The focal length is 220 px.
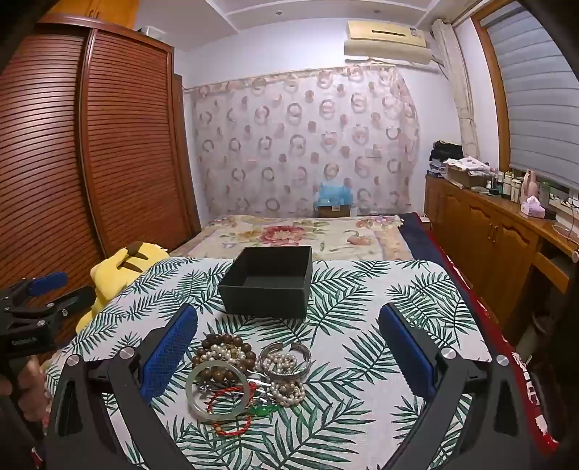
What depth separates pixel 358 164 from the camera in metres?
2.034

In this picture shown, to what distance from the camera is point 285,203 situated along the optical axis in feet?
7.513

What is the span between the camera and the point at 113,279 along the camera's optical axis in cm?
54.9

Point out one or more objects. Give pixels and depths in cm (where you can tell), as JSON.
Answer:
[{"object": "silver cuff", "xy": [289, 358], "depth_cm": 24.2}, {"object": "wooden wardrobe", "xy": [109, 144], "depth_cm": 73.0}, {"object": "floral bed", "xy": [289, 231], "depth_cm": 137.8}, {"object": "pale jade bangle", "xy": [217, 394]}, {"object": "table", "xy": [398, 288], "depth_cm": 34.0}, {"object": "wooden sideboard", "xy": [488, 224]}]

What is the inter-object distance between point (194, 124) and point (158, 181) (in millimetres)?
1325

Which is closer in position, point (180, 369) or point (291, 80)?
point (180, 369)

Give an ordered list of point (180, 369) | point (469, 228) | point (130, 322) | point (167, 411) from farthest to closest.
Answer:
point (469, 228) → point (130, 322) → point (180, 369) → point (167, 411)

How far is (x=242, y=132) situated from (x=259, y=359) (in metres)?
2.234

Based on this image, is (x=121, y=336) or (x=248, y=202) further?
(x=248, y=202)

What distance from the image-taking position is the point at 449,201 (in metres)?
1.511

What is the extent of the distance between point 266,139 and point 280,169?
34.8cm

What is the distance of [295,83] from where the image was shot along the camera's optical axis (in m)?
1.818

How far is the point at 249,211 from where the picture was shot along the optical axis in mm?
2379

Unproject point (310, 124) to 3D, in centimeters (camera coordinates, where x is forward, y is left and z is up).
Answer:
(196.6, -19.9, 106.8)

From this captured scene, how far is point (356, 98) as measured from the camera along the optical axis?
178.4 centimetres

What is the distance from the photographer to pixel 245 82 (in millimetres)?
1864

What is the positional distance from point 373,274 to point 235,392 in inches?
12.05

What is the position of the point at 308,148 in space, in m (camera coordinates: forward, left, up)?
(2.061, -0.187, 0.849)
